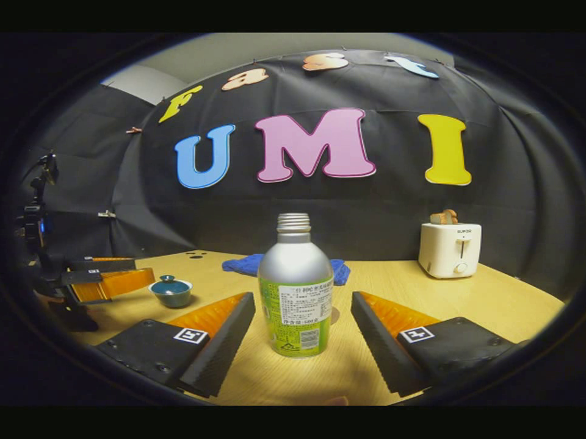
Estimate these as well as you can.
Measured in 3D, the distance from pixel (x=174, y=251) to pixel (x=371, y=335) is 97 centimetres.
Relative to the camera, pixel (x=214, y=223) sits at a depth of 72 centimetres.
Seen from the camera, of pixel (x=394, y=267) and pixel (x=441, y=216) the further one is pixel (x=394, y=267).
Pixel (x=449, y=144) has a depth from the camera of 40 centimetres.
